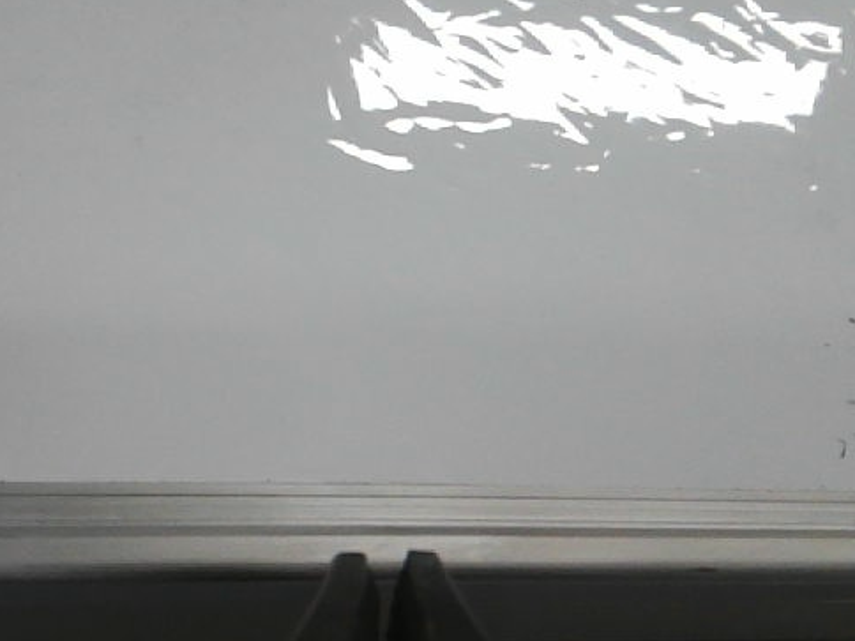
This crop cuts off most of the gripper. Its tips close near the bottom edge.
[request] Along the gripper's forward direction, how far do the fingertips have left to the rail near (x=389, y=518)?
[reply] ~6.5 centimeters
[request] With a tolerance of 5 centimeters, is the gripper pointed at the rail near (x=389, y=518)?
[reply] Yes
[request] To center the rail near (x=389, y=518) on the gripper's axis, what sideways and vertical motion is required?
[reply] Right: 0.1 centimeters, then down: 2.3 centimeters
